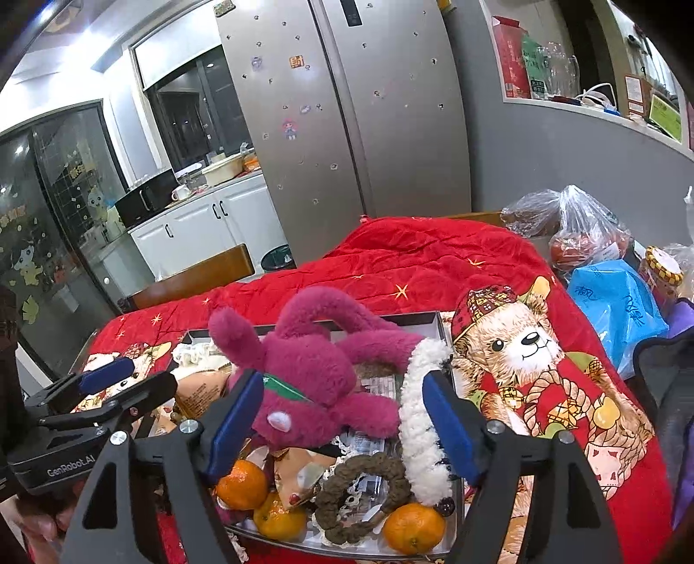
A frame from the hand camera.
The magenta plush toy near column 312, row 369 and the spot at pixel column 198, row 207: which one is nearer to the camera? It looks like the magenta plush toy near column 312, row 369 is nearer.
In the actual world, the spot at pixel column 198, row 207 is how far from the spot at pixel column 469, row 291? Approximately 1.724 m.
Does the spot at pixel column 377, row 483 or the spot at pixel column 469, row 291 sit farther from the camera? The spot at pixel column 469, row 291, by depth.
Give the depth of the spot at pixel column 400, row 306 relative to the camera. Somewhere near 0.314 m.
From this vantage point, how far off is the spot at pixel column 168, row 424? 0.166 m or so.
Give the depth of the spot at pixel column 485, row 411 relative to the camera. I'd say 0.189 m.
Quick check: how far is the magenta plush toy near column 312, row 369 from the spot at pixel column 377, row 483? It's about 0.097 m.
